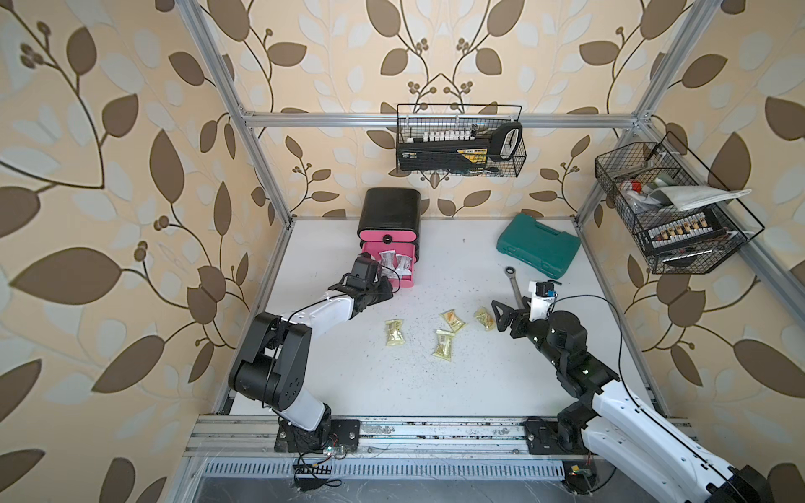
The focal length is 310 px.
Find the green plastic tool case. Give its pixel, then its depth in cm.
(551, 250), 109.2 cm
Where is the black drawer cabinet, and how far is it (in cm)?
(394, 214), 101.3 cm
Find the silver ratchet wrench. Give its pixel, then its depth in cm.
(510, 271), 106.6 cm
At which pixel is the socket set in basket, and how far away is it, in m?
(705, 224), 0.659 m
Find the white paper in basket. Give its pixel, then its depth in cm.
(688, 197), 63.8 cm
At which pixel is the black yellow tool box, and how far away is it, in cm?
(458, 154), 84.2 cm
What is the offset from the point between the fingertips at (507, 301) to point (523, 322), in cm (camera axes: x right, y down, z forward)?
0.6, 3.2, -10.3
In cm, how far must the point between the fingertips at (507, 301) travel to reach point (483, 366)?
20.6
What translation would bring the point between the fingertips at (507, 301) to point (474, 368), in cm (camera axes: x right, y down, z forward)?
-7.4, 19.8, 5.4
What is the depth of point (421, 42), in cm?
79.2
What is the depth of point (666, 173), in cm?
79.5
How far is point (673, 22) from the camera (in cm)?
75.7
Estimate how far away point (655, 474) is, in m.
0.513
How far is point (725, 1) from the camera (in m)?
0.698
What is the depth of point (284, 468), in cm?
71.9
